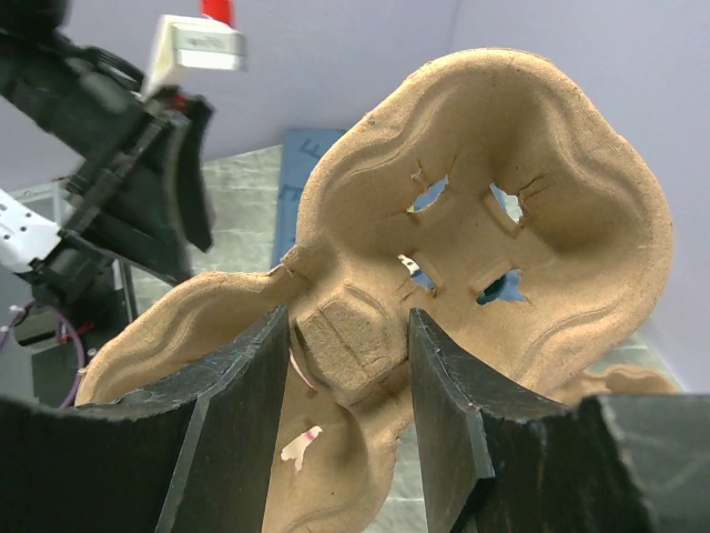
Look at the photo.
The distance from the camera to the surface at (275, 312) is 14 cm.
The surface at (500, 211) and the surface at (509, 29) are 73 cm apart.
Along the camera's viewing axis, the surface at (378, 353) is 14 cm out.
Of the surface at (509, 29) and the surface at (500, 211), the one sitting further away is the surface at (509, 29).
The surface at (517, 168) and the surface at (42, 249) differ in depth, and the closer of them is the surface at (517, 168).
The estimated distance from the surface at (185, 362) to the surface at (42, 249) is 48 cm.
